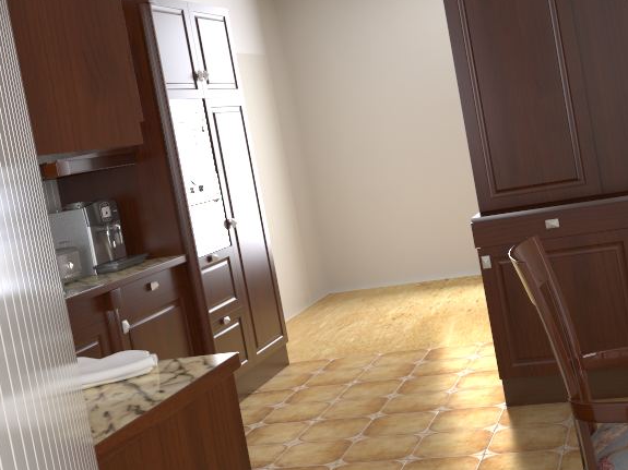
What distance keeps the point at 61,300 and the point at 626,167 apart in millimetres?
3014

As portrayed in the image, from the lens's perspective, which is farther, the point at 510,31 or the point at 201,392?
the point at 510,31

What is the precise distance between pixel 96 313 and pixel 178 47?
155cm

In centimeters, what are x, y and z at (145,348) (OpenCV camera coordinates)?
(-70, 47, 404)

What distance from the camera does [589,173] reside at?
3841 millimetres

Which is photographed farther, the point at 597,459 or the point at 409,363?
the point at 409,363

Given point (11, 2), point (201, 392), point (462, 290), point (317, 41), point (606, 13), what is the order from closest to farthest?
point (11, 2), point (201, 392), point (606, 13), point (462, 290), point (317, 41)

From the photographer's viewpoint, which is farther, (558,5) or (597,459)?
(558,5)

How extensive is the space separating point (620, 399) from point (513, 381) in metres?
0.42

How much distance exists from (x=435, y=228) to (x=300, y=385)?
2.88 metres

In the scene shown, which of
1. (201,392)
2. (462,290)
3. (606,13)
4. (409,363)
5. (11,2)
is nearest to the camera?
(11,2)

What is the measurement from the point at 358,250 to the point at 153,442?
6180 millimetres

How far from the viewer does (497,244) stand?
384 cm

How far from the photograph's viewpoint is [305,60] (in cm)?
769

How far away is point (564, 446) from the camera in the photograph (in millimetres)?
3407

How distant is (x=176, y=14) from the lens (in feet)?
15.5

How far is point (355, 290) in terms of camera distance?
306 inches

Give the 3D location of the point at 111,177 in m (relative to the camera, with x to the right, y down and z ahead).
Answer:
(-0.94, -0.27, 4.50)

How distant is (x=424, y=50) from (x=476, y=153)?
356 centimetres

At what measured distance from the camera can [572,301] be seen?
377 cm

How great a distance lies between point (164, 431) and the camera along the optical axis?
167 cm

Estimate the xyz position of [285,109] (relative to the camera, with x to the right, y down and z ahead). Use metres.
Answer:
(-0.22, -0.99, 7.57)

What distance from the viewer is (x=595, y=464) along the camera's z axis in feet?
5.54
